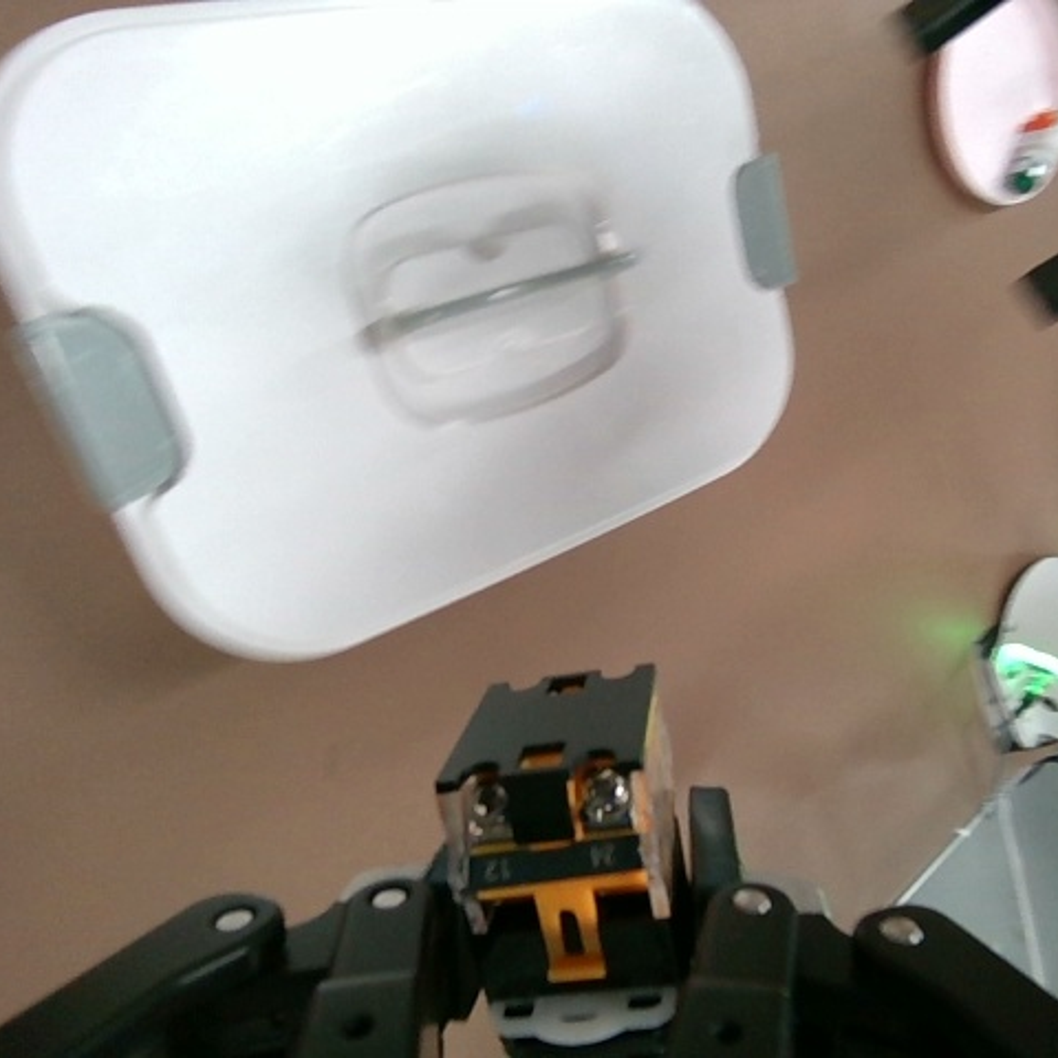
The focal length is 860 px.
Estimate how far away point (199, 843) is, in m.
0.475
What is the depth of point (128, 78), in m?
0.276
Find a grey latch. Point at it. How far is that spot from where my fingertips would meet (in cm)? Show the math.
Where the fingertips would meet: at (599, 861), depth ~ 16.4 cm
Grey latch: at (89, 375), depth ~ 28.1 cm
Ahead = object depth - fingertip depth = 28.1 - 16.4 = 11.7 cm
Right of the fingertips ~ -17.7 cm
Down from the fingertips ~ -11.6 cm
Total distance = sqrt(ahead**2 + right**2 + down**2) = sqrt(11.7**2 + (-17.7)**2 + (-11.6)**2) = 24.2 cm
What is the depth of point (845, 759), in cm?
78.6
